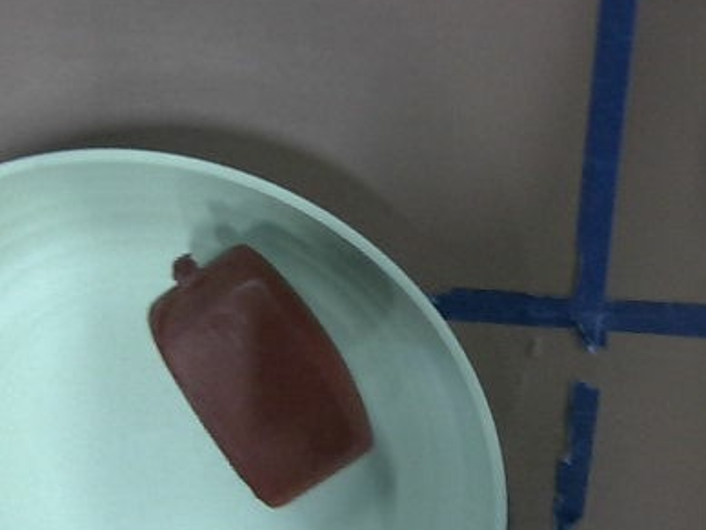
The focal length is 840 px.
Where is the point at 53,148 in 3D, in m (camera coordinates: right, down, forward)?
(-0.084, -0.033, 0.241)

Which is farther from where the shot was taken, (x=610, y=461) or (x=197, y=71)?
(x=610, y=461)

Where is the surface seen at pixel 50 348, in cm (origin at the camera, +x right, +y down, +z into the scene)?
(-8.8, 2.4, 24.9)

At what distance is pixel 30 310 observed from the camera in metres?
0.245

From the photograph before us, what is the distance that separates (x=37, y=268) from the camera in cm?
24.2

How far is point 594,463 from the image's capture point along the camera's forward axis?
0.841 ft

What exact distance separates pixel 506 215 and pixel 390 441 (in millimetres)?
75

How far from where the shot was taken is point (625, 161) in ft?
0.769

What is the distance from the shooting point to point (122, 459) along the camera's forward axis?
0.257 meters

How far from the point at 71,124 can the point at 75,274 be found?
42 mm

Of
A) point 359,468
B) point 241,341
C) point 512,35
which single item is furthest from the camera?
point 359,468

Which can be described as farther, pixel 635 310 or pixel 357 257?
pixel 635 310

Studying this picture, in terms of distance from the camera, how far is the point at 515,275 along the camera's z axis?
0.244 metres

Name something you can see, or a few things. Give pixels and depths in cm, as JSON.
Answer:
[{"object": "bun", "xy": [261, 397], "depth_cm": 20.6}]

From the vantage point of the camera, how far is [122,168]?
216 millimetres

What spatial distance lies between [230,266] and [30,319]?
2.91 inches

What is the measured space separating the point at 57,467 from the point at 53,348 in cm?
3.8

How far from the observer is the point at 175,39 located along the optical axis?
0.233 m
